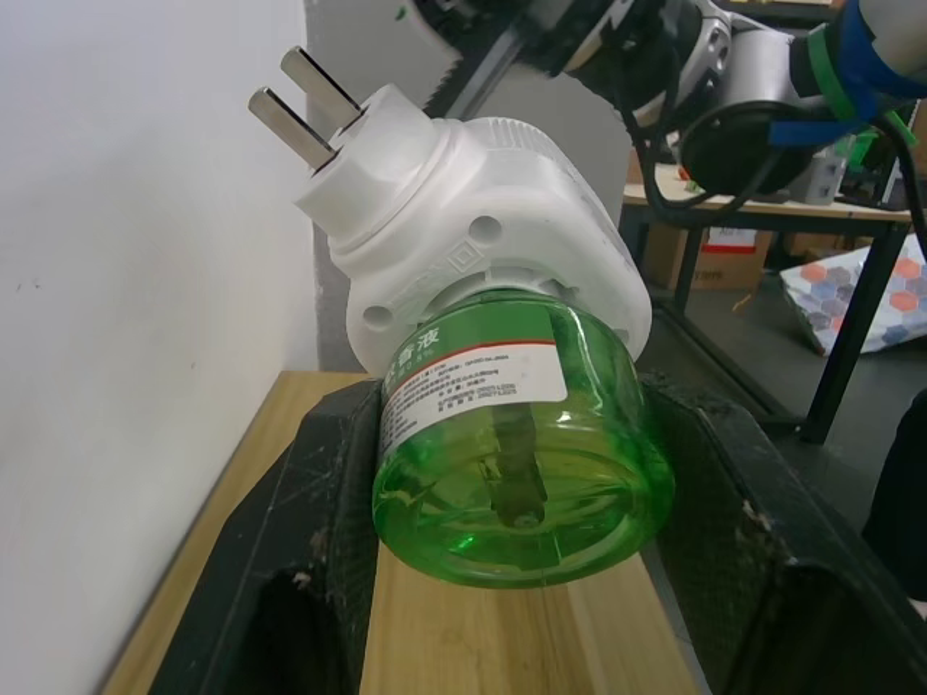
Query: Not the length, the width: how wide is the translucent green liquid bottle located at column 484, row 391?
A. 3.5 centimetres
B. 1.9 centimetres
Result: A. 3.5 centimetres
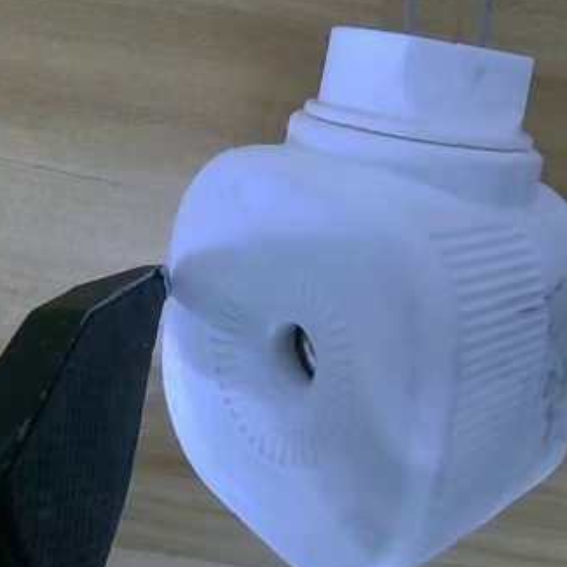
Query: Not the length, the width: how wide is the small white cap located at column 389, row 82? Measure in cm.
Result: 1.2 centimetres.
